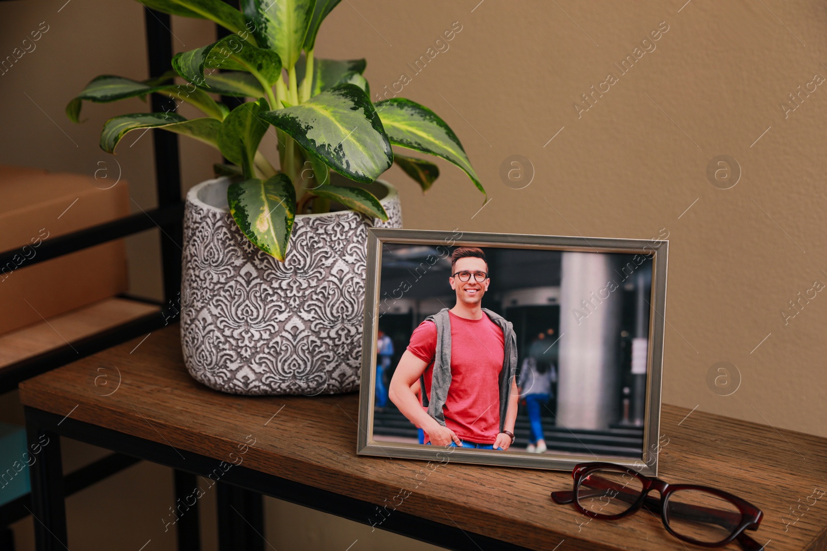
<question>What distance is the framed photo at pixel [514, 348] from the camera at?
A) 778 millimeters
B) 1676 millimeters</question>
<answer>A)</answer>
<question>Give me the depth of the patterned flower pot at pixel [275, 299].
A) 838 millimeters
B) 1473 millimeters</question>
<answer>A)</answer>
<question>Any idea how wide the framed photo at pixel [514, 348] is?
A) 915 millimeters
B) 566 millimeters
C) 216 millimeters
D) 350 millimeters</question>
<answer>C)</answer>
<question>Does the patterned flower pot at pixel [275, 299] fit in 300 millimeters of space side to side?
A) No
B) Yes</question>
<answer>B)</answer>
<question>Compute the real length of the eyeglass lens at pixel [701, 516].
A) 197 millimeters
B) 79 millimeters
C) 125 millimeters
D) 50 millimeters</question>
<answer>D)</answer>
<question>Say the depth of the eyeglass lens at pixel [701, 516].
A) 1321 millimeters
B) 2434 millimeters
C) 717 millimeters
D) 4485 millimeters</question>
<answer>C)</answer>
